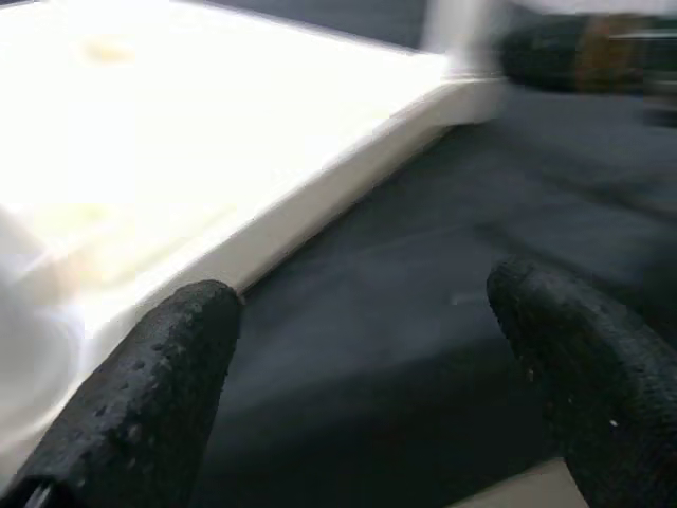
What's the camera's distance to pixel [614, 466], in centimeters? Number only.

6.3

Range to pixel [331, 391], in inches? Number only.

7.2

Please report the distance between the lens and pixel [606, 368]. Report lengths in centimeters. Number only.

6.5

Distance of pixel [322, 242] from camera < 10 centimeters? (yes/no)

no

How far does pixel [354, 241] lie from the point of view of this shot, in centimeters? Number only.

23.9

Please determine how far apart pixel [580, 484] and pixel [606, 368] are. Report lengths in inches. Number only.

0.8

